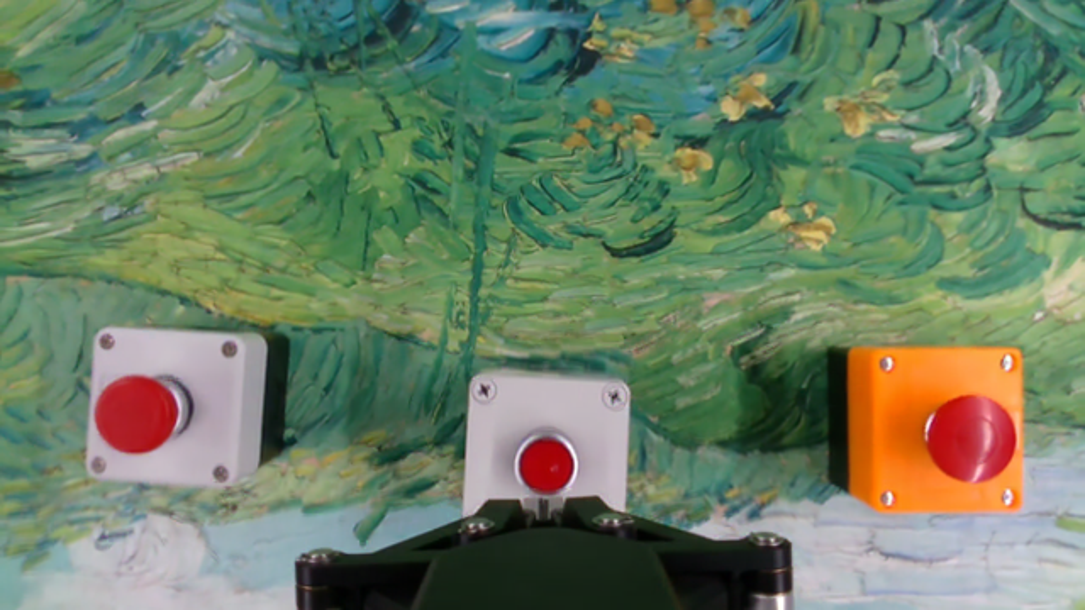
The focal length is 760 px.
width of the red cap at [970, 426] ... 4.0 centimeters.
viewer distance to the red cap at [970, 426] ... 34.6 centimeters.
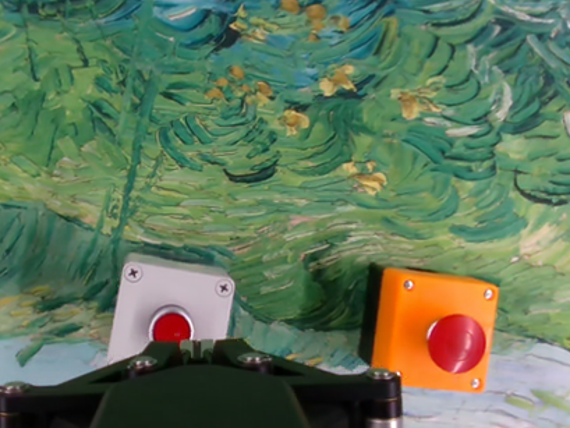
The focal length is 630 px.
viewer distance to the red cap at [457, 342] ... 42.0 centimeters.
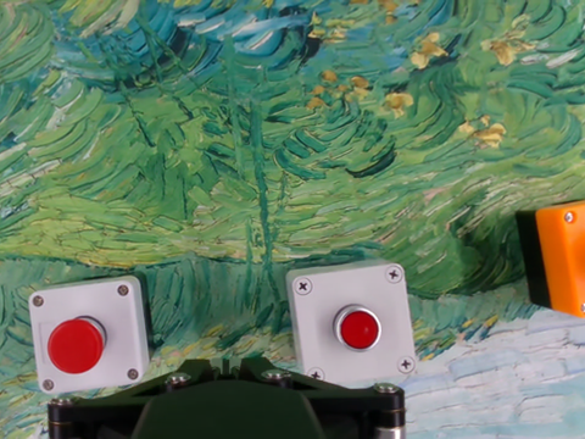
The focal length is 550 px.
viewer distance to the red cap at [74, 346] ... 35.0 centimeters.
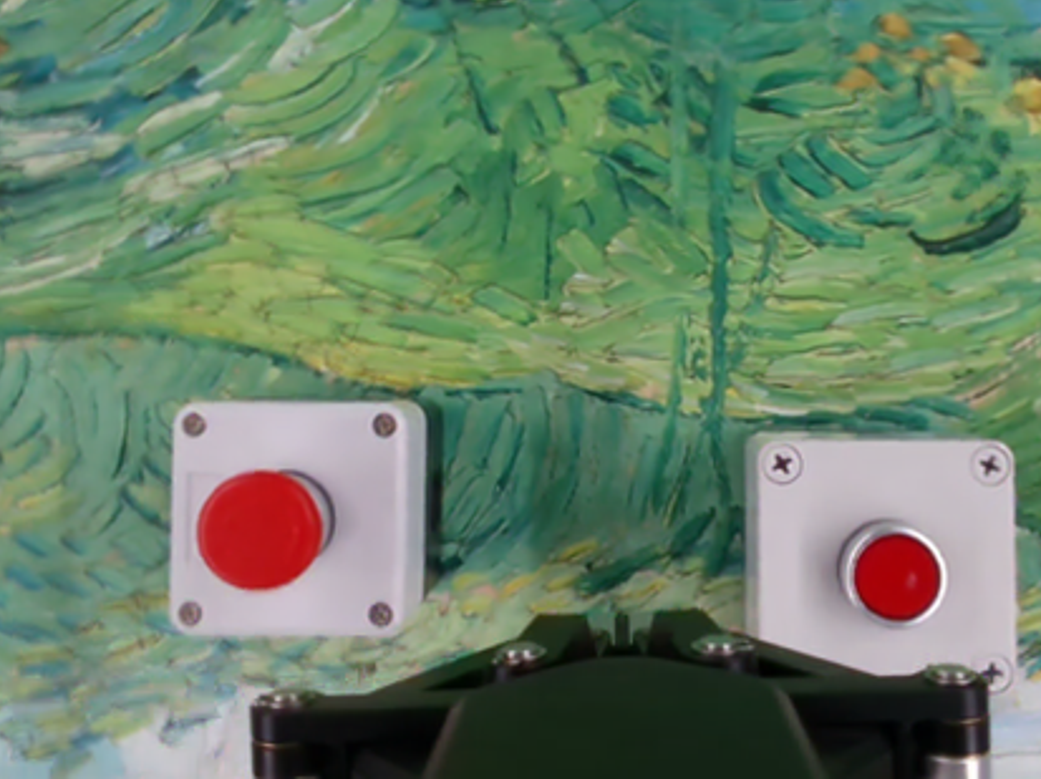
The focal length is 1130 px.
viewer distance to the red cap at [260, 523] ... 32.3 centimeters.
